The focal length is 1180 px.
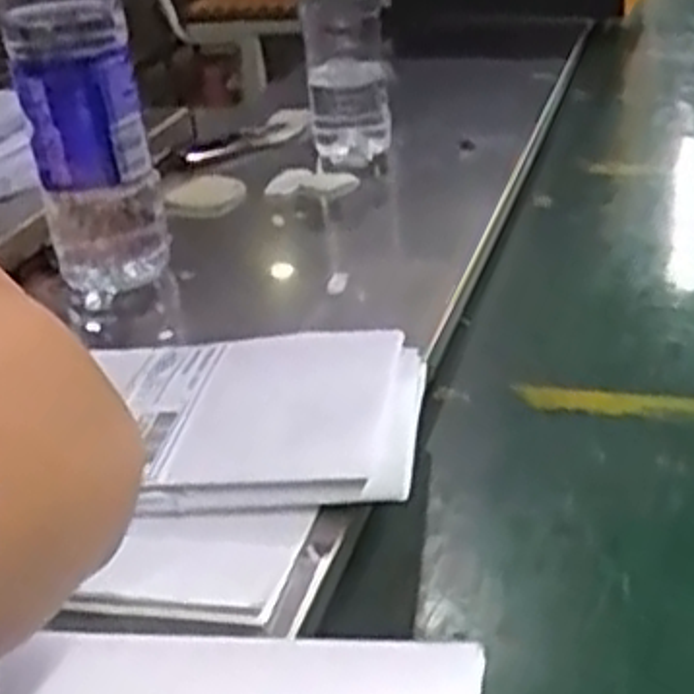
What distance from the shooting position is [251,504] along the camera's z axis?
458mm

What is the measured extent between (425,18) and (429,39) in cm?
2.2

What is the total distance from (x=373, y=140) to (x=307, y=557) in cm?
47.4

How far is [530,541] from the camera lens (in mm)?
488

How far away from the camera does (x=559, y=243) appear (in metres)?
0.82

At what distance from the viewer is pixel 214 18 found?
2.82 meters

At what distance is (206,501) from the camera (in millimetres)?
461

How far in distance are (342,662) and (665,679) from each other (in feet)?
0.40

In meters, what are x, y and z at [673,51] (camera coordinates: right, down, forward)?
(0.356, -0.323, 1.256)

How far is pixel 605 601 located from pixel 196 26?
252.8 centimetres

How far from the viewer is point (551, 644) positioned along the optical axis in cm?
42.6

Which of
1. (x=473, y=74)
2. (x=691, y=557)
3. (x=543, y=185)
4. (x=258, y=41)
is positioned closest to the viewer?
(x=691, y=557)

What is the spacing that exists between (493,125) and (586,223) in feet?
0.34

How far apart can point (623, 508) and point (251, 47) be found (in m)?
2.38

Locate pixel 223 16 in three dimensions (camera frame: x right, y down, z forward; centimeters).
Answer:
(-29.4, -79.0, 281.7)

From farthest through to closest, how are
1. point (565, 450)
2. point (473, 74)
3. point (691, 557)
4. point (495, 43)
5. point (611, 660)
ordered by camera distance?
point (495, 43), point (473, 74), point (565, 450), point (691, 557), point (611, 660)

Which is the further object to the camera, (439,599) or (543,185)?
(543,185)

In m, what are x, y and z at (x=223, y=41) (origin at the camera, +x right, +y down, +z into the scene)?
(-0.287, -0.713, 2.754)

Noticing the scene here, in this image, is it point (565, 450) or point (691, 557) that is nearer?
point (691, 557)

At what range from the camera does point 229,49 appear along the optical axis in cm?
274.9

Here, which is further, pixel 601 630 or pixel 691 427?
pixel 691 427

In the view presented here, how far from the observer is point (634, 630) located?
43.3cm

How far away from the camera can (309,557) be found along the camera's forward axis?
437mm
